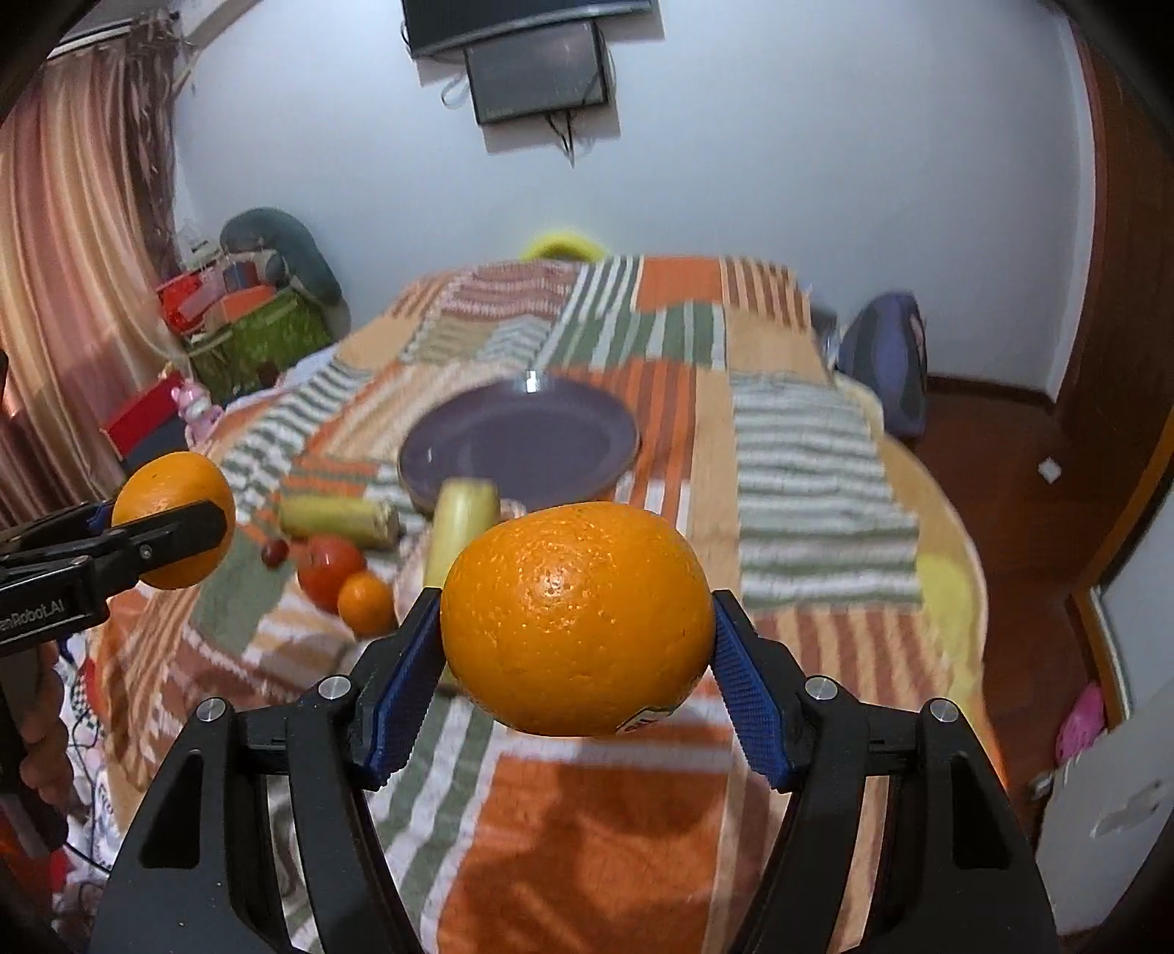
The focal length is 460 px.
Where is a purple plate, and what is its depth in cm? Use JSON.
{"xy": [552, 439], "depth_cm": 37.9}
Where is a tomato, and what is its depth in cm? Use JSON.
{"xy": [328, 561], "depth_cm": 25.7}
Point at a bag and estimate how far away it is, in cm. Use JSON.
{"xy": [882, 352], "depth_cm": 107.1}
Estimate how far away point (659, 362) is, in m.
0.449
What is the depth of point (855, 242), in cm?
107.6
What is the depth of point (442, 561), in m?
0.230
